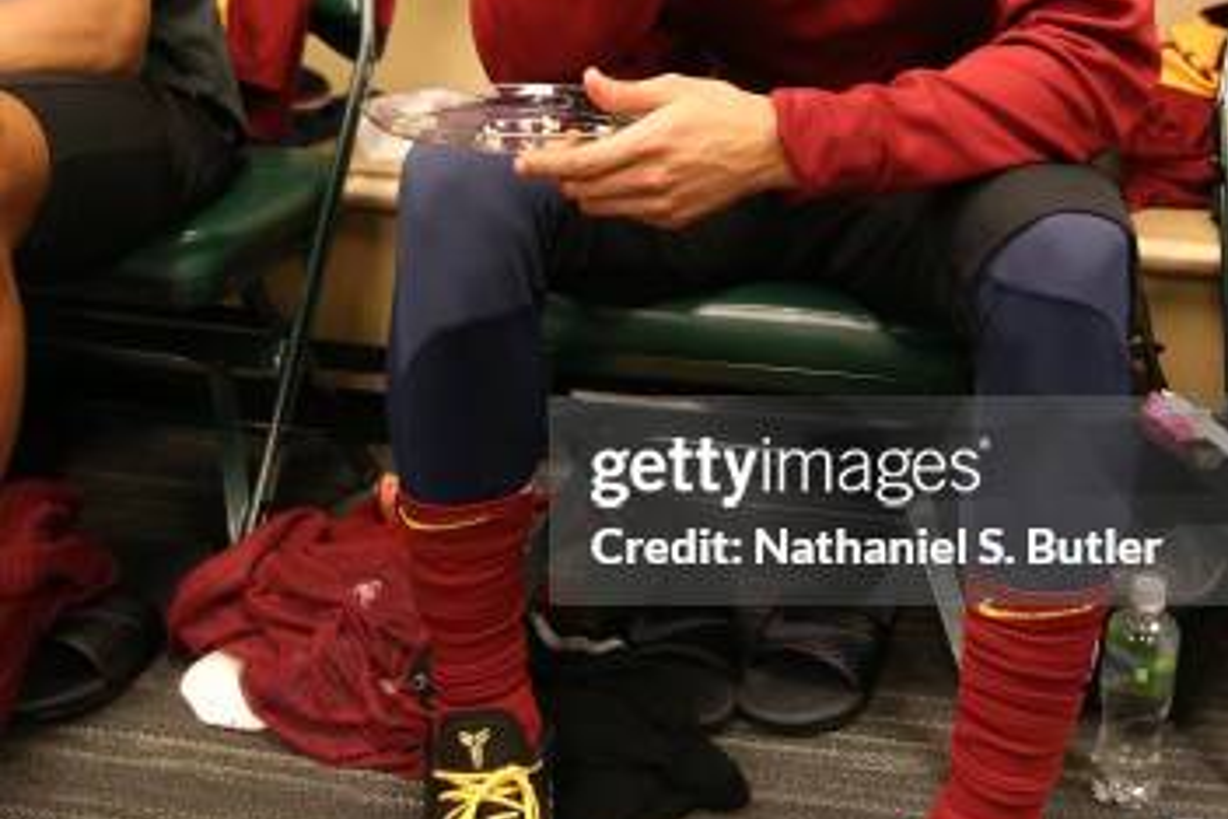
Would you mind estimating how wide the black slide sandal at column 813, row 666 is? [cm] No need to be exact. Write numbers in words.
eleven centimetres
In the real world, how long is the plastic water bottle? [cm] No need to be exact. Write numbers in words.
nineteen centimetres
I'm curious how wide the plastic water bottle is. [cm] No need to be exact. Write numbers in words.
six centimetres
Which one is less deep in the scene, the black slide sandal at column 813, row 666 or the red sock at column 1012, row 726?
the red sock
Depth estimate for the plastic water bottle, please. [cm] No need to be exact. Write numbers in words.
one hundred seventy-one centimetres
